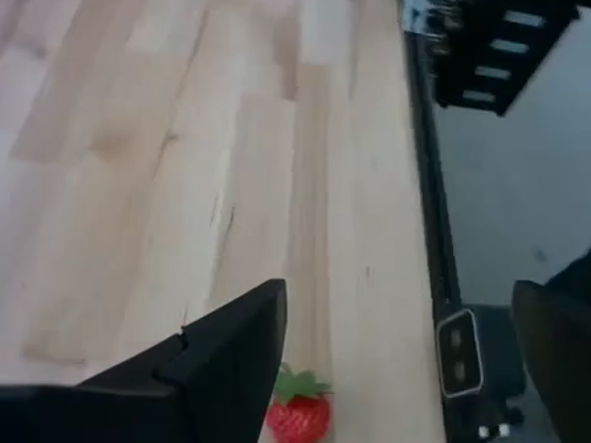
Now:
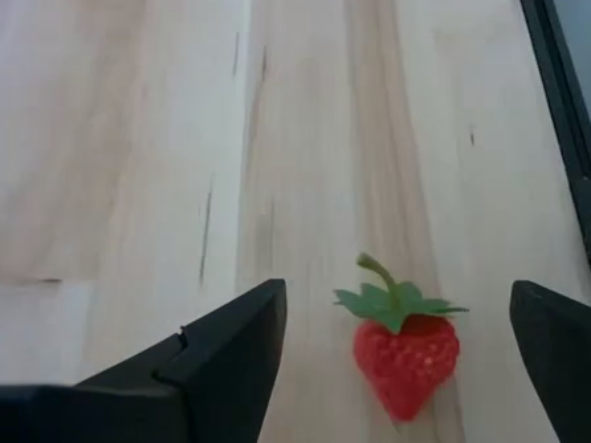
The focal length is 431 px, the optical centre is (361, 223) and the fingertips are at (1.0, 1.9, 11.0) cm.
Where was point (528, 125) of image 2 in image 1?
[409, 261]
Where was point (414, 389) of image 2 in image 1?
[297, 441]
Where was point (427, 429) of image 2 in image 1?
out of view
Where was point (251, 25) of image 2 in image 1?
[226, 188]
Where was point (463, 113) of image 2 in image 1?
[364, 255]
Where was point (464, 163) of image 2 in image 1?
[360, 290]
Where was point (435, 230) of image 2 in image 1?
[334, 335]
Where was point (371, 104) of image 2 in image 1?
[302, 247]
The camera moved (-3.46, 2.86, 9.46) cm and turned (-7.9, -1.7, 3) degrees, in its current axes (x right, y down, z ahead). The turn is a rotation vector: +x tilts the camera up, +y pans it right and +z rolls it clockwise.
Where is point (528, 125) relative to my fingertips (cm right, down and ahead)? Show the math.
In image 1: (409, 261)
Lens distortion: small
Without the rotation = (409, 261) rotated by (7.9, 1.7, -3) degrees = (422, 199)
Shift in x = 422 - 528 = -106 px
Pixels from centre = 422 - 361 = 61 px
Depth = (focal length * move right - pixels from centre * move ahead) / shift = (431 * (-3.46) - 61 * 9.46) / (-106) = (-1491.26 - 577.06) / (-106) = -2068.32 / (-106) = 19.5 cm
Right of the camera = (x - centre x) * depth / focal length = (528 - 361) * 19.5 / 431 = 7.6 cm
Down from the camera = (y - centre y) * depth / focal length = (125 - 223) * 19.5 / 431 = -4.4 cm
From the fingertips = (right, down, depth) - fingertips = (7.6, -4.4, 19.5) - (1.0, 1.9, 11.0) = (6.6, -6.3, 8.5) cm
Between the fingers? no
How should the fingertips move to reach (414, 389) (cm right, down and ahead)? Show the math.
In image 1: (297, 441)
Lens distortion: small
Without the rotation = (297, 441) rotated by (7.9, 1.7, -3) degrees = (323, 373)
Shift in x = 323 - 414 = -91 px
Pixels from centre = 323 - 361 = -38 px
Depth = (focal length * move right - pixels from centre * move ahead) / shift = (431 * (-3.46) - (-38) * 9.46) / (-91) = (-1491.26 - (-359.48)) / (-91) = -1131.78 / (-91) = 12.4 cm
Right of the camera = (x - centre x) * depth / focal length = (414 - 361) * 12.4 / 431 = 1.5 cm
Down from the camera = (y - centre y) * depth / focal length = (389 - 223) * 12.4 / 431 = 4.8 cm
From the fingertips = (right, down, depth) - fingertips = (1.5, 4.8, 12.4) - (1.0, 1.9, 11.0) = (0.5, 2.9, 1.4) cm
Between the fingers? no
